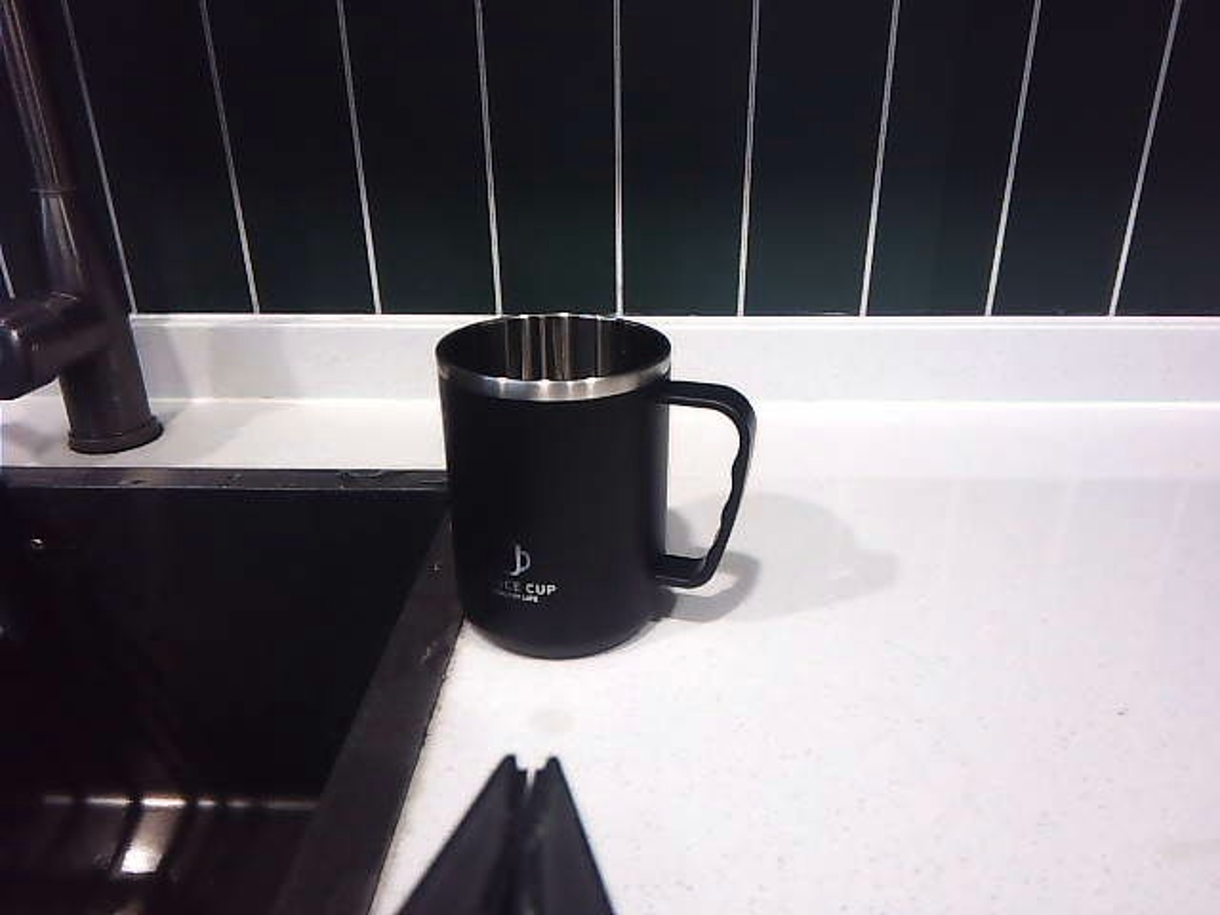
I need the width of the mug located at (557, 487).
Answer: 108 mm
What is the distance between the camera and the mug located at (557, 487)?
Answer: 292 mm
